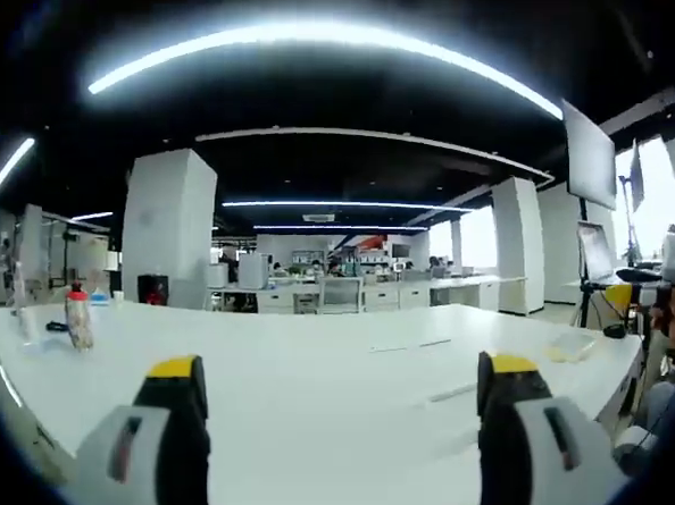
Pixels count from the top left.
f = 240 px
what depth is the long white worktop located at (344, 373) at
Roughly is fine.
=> around 51 centimetres
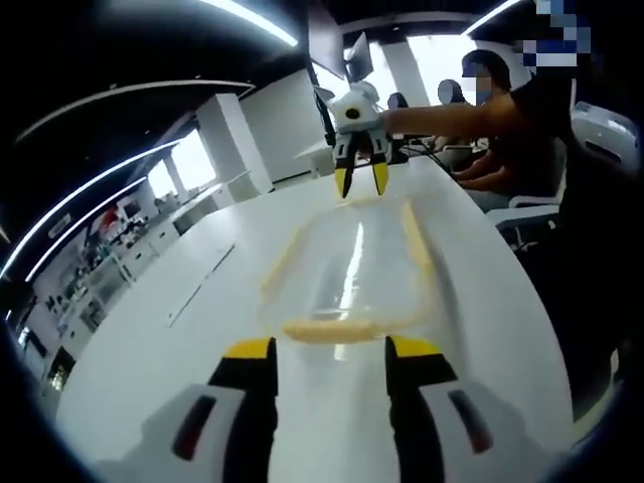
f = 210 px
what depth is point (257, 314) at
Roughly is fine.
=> around 28 centimetres
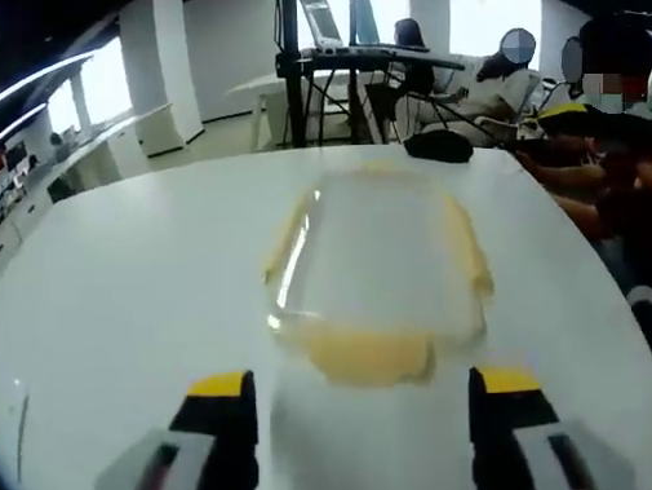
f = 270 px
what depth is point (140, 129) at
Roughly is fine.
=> around 310 centimetres
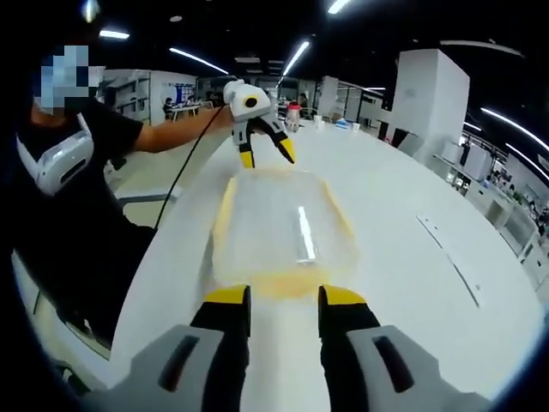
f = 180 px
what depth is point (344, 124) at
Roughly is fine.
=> around 153 centimetres
